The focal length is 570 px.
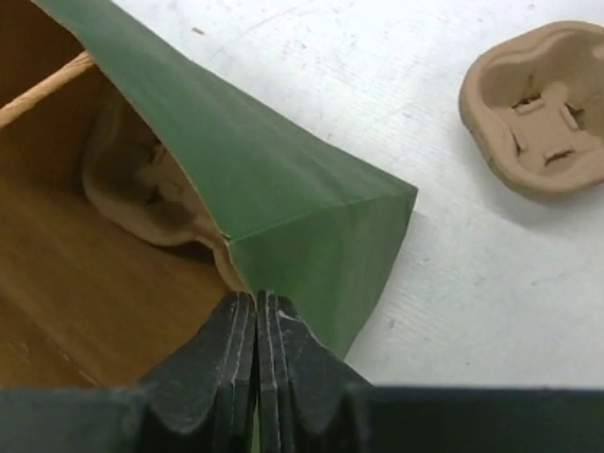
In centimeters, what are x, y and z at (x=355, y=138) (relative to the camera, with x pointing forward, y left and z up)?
(42.7, -3.9, 6.6)

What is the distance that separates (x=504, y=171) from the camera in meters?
0.352

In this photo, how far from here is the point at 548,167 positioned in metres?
0.380

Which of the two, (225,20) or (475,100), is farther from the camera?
(225,20)

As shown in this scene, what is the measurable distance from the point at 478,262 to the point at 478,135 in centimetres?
8.8

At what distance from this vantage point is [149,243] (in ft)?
1.140

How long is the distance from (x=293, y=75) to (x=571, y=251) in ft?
0.773

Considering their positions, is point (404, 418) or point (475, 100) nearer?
point (404, 418)

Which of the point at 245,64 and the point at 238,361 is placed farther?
the point at 245,64

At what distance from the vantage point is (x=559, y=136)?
1.292 ft

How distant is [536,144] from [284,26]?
0.213m

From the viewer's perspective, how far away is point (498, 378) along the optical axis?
374mm

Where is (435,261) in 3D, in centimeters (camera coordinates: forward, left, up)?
(39.8, -9.0, -2.4)

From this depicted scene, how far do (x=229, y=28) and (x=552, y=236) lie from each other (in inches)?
11.53

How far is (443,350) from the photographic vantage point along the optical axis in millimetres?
382

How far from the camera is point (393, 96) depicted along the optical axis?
1.422ft

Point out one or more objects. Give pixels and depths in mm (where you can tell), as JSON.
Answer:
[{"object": "paper bag", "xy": [235, 157]}, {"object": "pulp tray", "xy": [148, 193], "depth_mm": 353}]

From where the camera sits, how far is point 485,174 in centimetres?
41.0
